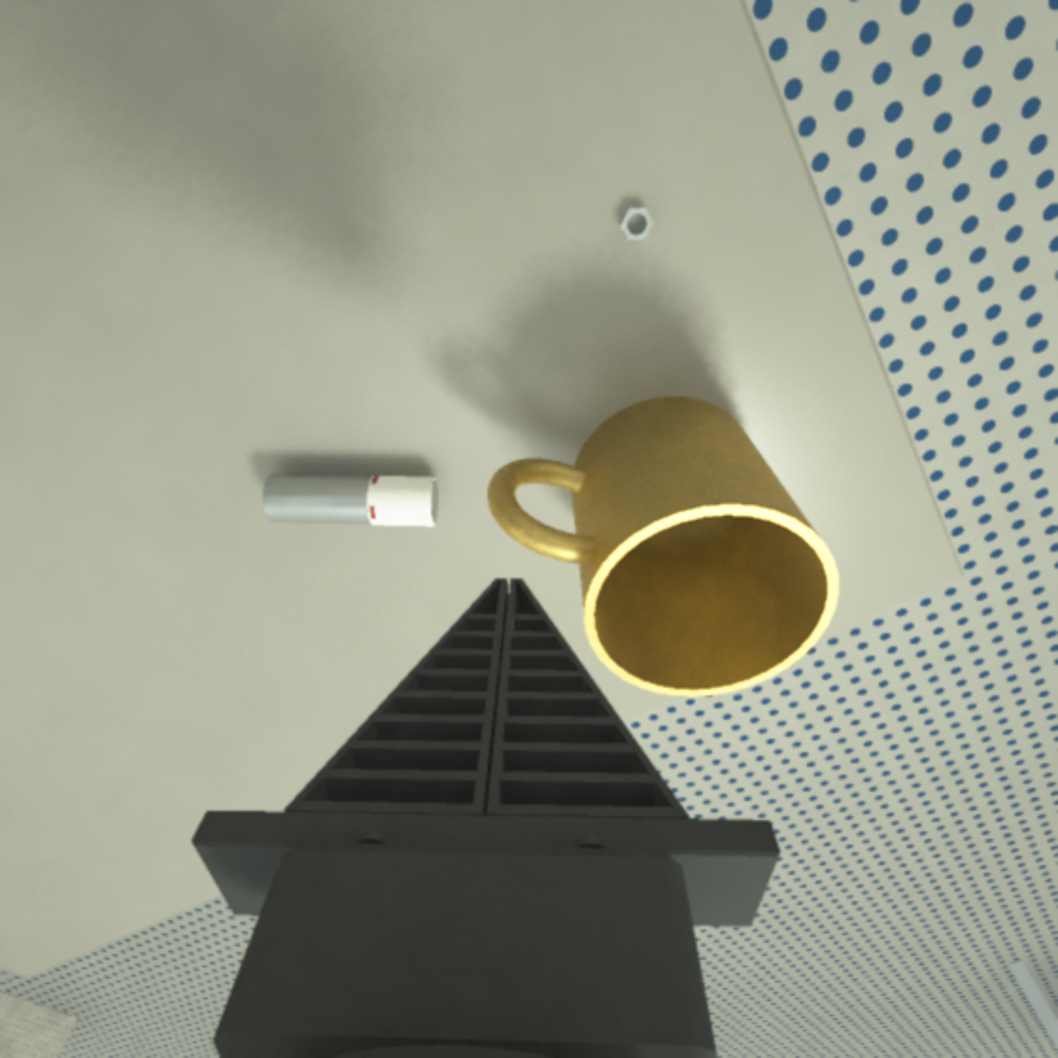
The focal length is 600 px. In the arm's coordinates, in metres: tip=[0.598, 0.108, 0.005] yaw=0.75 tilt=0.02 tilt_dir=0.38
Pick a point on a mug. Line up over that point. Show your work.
Mug: pixel (688, 575)
Spot straight below the gripper: (513, 516)
Offset right in the image ≈ 0.074 m
Offset up in the image ≈ -0.061 m
Image right, in the arm's axes = (cos(yaw), sin(yaw)) = (cos(0.75), sin(0.75)) = (0.732, 0.682)
Image up, in the arm's axes = (-sin(yaw), cos(yaw)) = (-0.682, 0.732)
Move = offset right * image right + offset up * image up = 0.074 * (0.732, 0.682) + (-0.061) * (-0.682, 0.732) = (0.096, 0.006) m
New position = tip + move = (0.598, 0.108) + (0.096, 0.006) = (0.694, 0.114) m
Distance to move = sqrt(0.096^2 + 0.006^2) = 0.096 m
Lined up already (within 0.02 m)? 0.096 >= 0.02, so no
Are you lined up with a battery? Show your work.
Battery: pixel (350, 499)
Spot straight below the gripper: (513, 516)
Offset right in the image ≈ -0.070 m
Offset up in the image ≈ -0.021 m, ignoring height (the point only appears above the landing spot because of the viewpoint)
Image right, in the arm's axes = (cos(yaw), sin(yaw)) = (cos(0.75), sin(0.75)) = (0.732, 0.682)
Image up, in the arm's axes = (-sin(yaw), cos(yaw)) = (-0.682, 0.732)
Move = offset right * image right + offset up * image up = -0.070 * (0.732, 0.682) + (-0.021) * (-0.682, 0.732) = (-0.037, -0.063) m
New position = tip + move = (0.598, 0.108) + (-0.037, -0.063) = (0.561, 0.045) m
Distance to move = sqrt((-0.037)^2 + (-0.063)^2) = 0.073 m
Lined up (within 0.02 m)? 0.073 >= 0.02, so no
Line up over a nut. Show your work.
Nut: pixel (647, 223)
Spot straight below the gripper: (513, 516)
Offset right in the image ≈ 0.045 m
Offset up in the image ≈ 0.078 m
Image right, in the arm's axes = (cos(yaw), sin(yaw)) = (cos(0.75), sin(0.75)) = (0.732, 0.682)
Image up, in the arm's axes = (-sin(yaw), cos(yaw)) = (-0.682, 0.732)
Move = offset right * image right + offset up * image up = 0.045 * (0.732, 0.682) + 0.078 * (-0.682, 0.732) = (-0.020, 0.088) m
New position = tip + move = (0.598, 0.108) + (-0.020, 0.088) = (0.578, 0.196) m
Distance to move = sqrt((-0.020)^2 + 0.088^2) = 0.090 m
Lined up already (within 0.02 m)? 0.090 >= 0.02, so no
